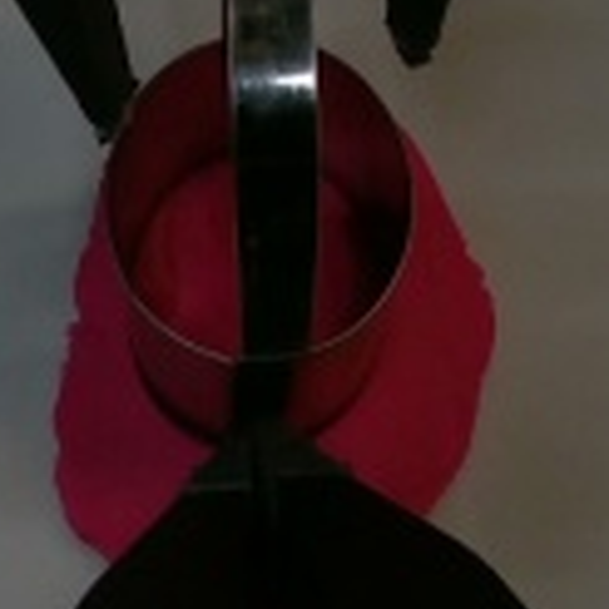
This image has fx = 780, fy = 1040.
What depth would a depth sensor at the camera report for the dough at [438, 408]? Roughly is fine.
6in
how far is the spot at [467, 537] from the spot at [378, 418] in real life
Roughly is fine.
1in
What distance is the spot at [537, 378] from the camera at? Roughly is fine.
6in
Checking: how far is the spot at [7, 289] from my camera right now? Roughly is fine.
6in
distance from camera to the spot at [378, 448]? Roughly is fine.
5in
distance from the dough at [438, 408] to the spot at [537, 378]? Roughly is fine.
1in
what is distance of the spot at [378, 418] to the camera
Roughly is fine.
5in
